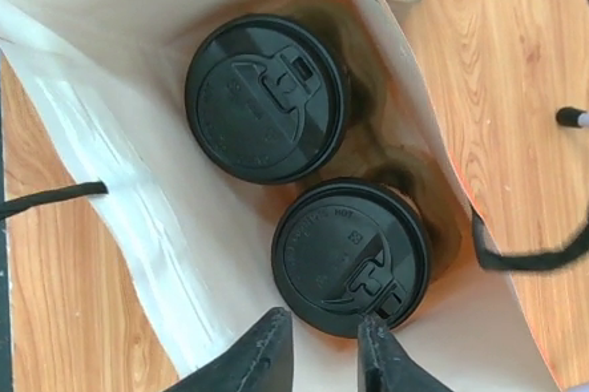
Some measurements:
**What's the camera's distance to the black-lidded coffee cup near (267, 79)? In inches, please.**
11 in

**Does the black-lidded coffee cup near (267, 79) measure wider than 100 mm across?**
no

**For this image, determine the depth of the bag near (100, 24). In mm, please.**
233 mm

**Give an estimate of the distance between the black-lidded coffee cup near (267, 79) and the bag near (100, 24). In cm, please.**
8 cm

